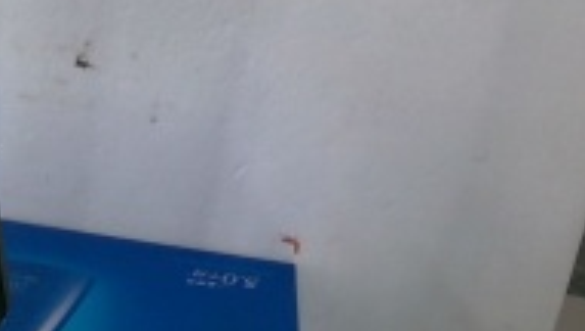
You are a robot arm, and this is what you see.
The real-world distance between the spot at (209, 35) and the spot at (215, 203) is approximately 0.083 m.
The range offset of the spot at (209, 35) beyond the spot at (26, 301) is 0.048 m.
The spot at (215, 203) sits 0.331 m from the camera.
The camera sees the spot at (225, 295) at a depth of 0.296 m.
The real-world distance between the spot at (246, 96) and the spot at (26, 301) is approximately 0.134 m.
